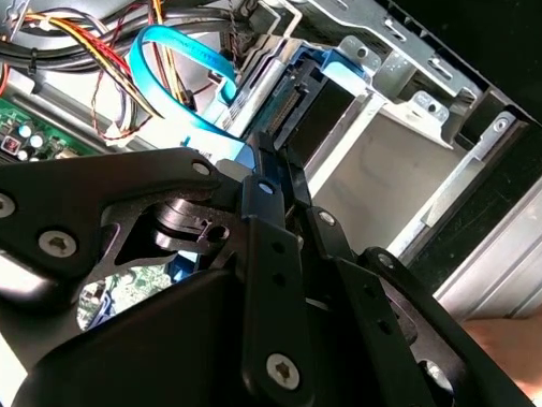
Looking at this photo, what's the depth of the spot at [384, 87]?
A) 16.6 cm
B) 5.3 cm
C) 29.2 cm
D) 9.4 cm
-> A
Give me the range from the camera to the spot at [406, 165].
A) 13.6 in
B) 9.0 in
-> B
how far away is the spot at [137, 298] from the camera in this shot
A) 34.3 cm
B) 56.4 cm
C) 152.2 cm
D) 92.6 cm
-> A
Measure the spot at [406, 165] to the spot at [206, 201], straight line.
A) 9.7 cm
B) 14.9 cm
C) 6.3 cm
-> B
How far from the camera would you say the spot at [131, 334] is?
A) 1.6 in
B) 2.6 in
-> B
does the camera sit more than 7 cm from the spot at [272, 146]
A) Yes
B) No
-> A
